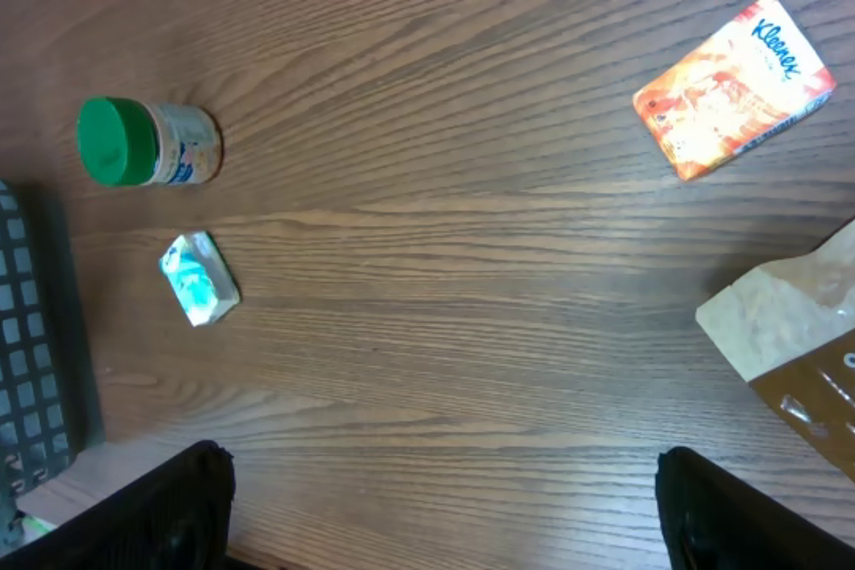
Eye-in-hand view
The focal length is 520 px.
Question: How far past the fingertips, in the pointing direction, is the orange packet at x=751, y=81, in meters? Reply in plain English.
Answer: The forward offset of the orange packet at x=751, y=81 from the gripper's fingertips along the approach axis is 0.18 meters.

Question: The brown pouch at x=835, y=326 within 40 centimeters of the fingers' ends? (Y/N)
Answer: Y.

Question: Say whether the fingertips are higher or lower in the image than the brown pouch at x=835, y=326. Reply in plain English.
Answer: The fingertips are lower in the image.

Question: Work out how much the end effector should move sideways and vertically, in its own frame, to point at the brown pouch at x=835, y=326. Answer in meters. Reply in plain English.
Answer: The in-plane displacement from the gripper axis to the brown pouch at x=835, y=326 amounts to 0.17 meters right and 0.04 meters down.

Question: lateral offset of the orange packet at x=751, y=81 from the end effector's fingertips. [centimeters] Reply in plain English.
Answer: The side-to-side move that centers the gripper on the orange packet at x=751, y=81 is 14 centimeters right.

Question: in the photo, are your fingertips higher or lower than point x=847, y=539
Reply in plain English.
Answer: In the photo, the fingertips appear higher than point x=847, y=539.

